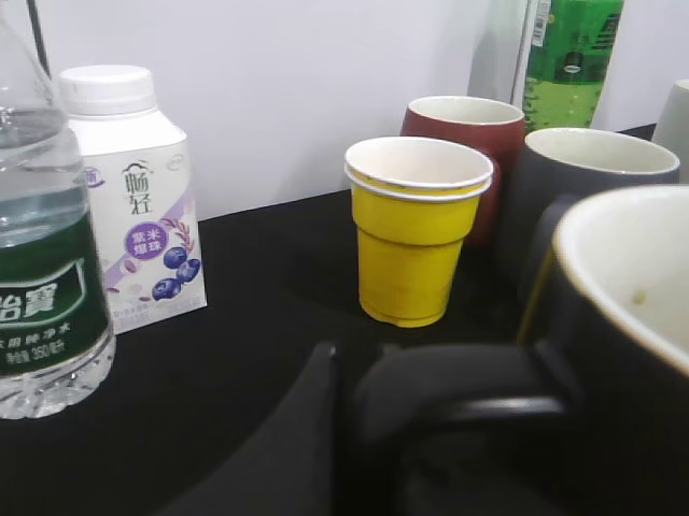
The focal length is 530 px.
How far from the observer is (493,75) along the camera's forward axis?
496 mm

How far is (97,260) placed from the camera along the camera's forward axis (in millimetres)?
219

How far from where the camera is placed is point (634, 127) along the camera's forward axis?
0.663 m

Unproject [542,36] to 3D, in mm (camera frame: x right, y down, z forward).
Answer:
(151, -157, 408)

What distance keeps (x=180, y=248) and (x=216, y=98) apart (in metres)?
0.140

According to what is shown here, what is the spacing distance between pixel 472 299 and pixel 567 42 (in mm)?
223

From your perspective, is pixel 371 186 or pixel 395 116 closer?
pixel 371 186

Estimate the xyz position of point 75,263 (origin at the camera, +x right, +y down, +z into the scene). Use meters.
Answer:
(-0.102, 0.009, 0.203)

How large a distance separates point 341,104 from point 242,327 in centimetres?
21.8

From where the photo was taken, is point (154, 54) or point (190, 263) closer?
point (190, 263)

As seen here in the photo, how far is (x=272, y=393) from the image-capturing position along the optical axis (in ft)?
0.752

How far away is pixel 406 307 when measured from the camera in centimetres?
27.3

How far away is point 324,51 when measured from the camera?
1.285 feet

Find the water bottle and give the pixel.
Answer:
(43, 270)

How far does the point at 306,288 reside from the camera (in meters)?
0.308

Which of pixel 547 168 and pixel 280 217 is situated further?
pixel 280 217

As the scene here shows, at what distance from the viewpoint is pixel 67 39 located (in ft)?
0.987

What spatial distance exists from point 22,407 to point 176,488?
0.243 ft
